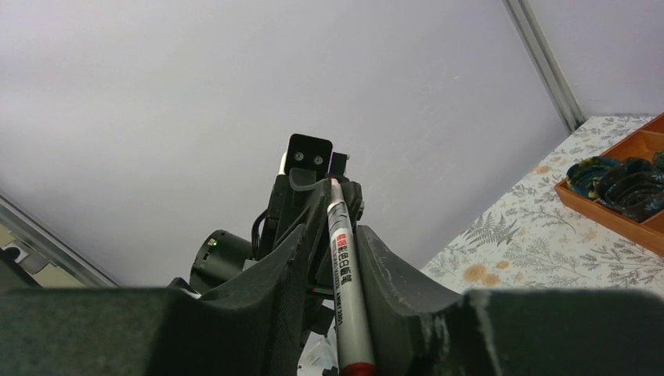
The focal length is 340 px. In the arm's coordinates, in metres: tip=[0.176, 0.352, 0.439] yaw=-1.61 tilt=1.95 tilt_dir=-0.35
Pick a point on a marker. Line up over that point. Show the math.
Marker: pixel (353, 348)
Going straight down, the gripper lands at: (333, 233)
Gap right in the image ≈ 0.004 m
Gap up in the image ≈ -0.063 m
Image right, in the arm's axes = (cos(yaw), sin(yaw)) = (cos(-1.61), sin(-1.61)) = (-0.039, -0.999)
Image up, in the arm's axes = (-sin(yaw), cos(yaw)) = (0.999, -0.039)
Move = gap right × image right + gap up × image up = 0.004 × (-0.039, -0.999) + (-0.063) × (0.999, -0.039) = (-0.063, -0.002) m
New position = tip + move = (0.176, 0.352) + (-0.063, -0.002) = (0.113, 0.350) m
Distance to move = √((-0.063)² + (-0.002)²) = 0.063 m
Lined up to begin with (within 0.02 m)? 0.063 ≥ 0.02, so no
